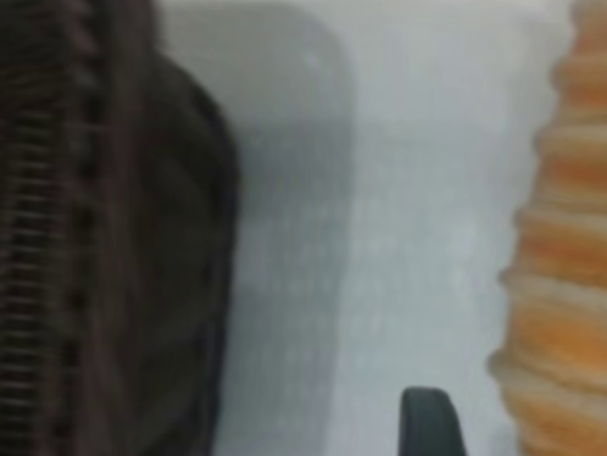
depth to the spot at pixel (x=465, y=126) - 8.3 inches
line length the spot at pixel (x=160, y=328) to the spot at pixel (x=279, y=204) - 3.0 inches
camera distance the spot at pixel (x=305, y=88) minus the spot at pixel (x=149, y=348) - 2.8 inches
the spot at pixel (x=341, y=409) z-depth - 8.5 inches
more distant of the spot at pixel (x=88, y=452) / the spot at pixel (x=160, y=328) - the spot at pixel (x=160, y=328)
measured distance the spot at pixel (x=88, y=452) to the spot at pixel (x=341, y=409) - 3.8 inches
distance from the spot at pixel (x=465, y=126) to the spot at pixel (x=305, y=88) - 2.0 inches
